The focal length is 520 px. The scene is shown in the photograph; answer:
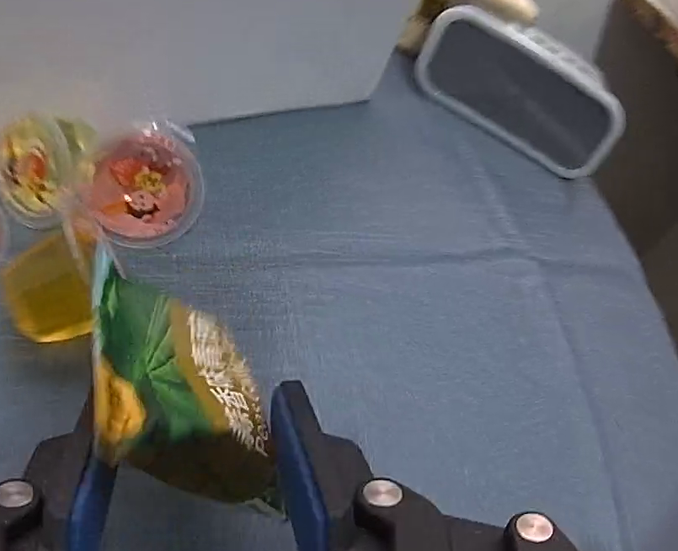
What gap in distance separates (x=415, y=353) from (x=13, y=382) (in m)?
0.15

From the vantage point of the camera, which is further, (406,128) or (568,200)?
(568,200)

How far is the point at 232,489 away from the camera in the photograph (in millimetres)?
113

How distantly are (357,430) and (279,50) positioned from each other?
16.5 centimetres

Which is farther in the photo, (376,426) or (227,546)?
(376,426)

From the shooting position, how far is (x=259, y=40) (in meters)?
0.21

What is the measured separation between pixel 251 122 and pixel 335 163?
4.6cm

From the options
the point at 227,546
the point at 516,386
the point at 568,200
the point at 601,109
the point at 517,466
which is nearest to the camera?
the point at 227,546

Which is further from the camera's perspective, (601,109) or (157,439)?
(601,109)

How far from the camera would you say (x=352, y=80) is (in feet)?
0.88

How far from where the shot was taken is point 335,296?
0.662 ft

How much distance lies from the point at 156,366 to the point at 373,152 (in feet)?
0.62

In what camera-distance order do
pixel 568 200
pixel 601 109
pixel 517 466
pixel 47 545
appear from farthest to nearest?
pixel 568 200, pixel 601 109, pixel 517 466, pixel 47 545

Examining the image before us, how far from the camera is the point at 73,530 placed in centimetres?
6.6

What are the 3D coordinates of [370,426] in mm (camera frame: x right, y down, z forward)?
(12, 52, 176)

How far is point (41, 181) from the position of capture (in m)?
0.15

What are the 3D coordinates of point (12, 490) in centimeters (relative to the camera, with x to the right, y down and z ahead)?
(-5.1, 3.7, 6.7)

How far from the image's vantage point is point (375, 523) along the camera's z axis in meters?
0.08

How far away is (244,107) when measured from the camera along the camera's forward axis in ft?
0.78

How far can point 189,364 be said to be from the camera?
110 millimetres

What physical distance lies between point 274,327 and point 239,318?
0.01 meters

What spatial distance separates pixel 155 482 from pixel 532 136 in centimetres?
29.5

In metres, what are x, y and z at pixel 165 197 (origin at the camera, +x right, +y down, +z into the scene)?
(-0.060, -0.027, 0.172)
